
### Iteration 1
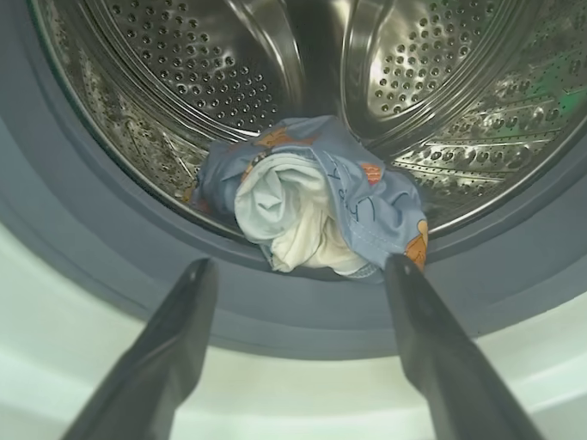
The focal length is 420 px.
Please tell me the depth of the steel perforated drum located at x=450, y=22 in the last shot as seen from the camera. 16.7 in

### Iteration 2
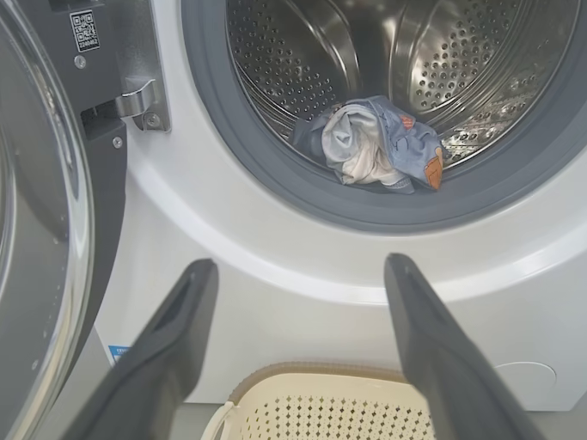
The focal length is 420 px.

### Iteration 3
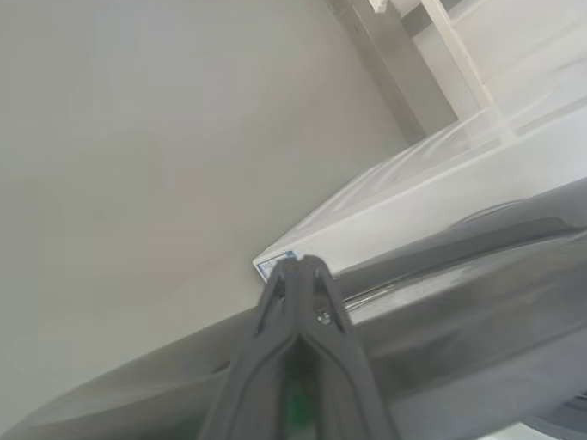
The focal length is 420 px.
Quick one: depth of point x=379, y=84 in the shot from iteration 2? 24.1 in
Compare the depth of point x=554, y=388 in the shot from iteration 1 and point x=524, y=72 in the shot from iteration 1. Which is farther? Point x=524, y=72 in the shot from iteration 1
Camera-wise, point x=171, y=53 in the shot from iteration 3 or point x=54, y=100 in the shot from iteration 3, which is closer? Point x=54, y=100 in the shot from iteration 3
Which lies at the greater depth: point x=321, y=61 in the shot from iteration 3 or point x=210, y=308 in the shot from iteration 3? Point x=321, y=61 in the shot from iteration 3
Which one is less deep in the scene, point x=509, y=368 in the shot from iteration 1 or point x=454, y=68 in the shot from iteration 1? Point x=509, y=368 in the shot from iteration 1
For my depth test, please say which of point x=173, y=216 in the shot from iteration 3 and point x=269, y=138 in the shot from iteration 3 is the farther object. Point x=269, y=138 in the shot from iteration 3
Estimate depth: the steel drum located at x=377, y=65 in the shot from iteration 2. 23.6 in
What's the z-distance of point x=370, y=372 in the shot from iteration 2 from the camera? 17.4 in
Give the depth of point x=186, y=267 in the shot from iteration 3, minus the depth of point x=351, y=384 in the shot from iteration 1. 16.4 in
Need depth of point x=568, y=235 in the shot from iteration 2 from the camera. 14.3 in
